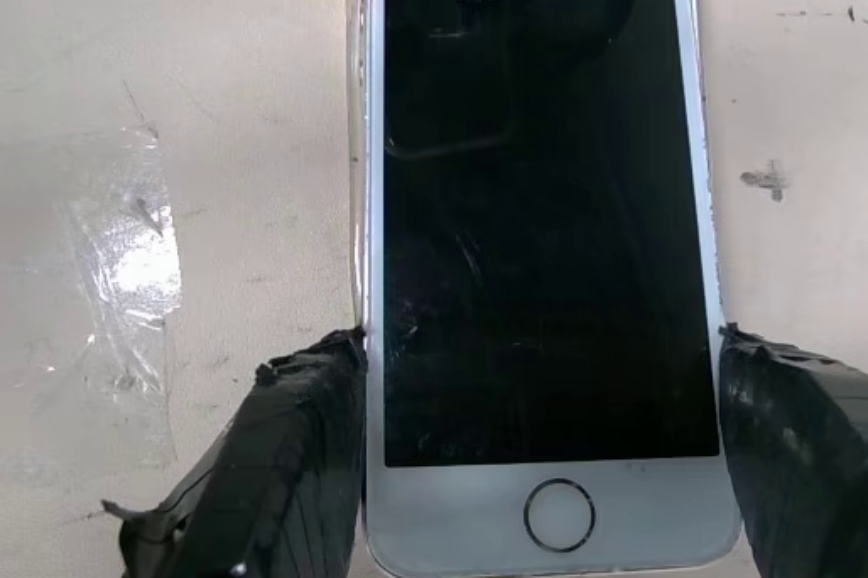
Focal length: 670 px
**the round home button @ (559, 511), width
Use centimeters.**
roughly 1.0 cm

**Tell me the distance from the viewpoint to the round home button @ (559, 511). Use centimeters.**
Approximately 9.5 cm.

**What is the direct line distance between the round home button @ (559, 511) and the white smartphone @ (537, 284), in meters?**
I'd say 0.033 m.

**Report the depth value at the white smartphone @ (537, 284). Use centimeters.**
10.1 cm or so.

